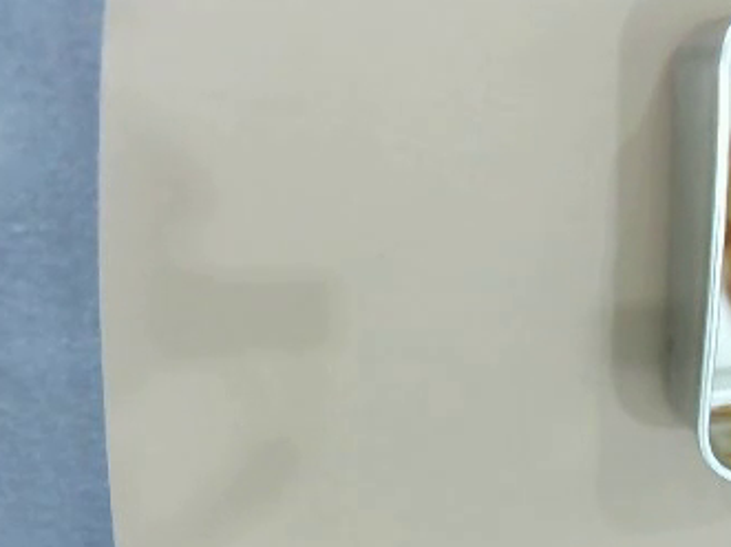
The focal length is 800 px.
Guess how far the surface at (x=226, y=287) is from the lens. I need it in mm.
Close to 312 mm.
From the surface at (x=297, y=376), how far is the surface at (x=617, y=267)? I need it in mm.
Best guess: 140 mm.
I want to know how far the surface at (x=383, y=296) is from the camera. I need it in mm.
About 318 mm.
